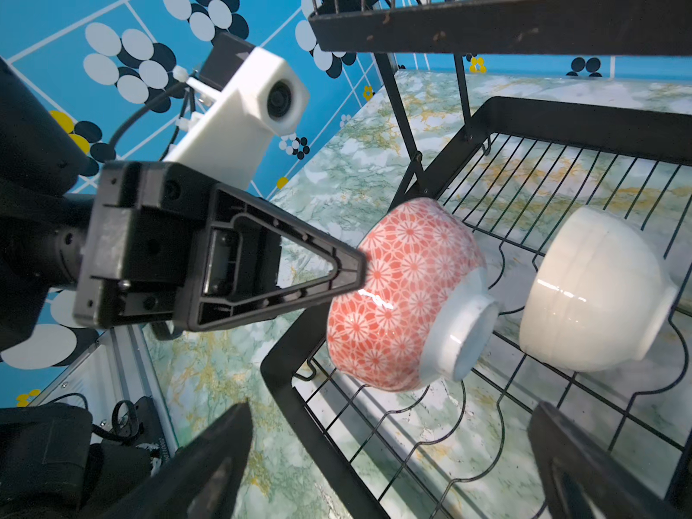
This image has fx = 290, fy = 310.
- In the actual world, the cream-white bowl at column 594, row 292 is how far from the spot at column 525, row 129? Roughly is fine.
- about 0.27 metres
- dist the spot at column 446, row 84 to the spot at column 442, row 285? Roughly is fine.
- about 0.54 metres
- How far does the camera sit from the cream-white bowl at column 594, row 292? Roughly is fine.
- about 0.16 metres
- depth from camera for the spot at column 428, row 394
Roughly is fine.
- about 0.27 metres
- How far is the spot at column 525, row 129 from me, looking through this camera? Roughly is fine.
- about 0.34 metres
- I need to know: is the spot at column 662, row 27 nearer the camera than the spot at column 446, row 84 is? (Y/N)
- Y
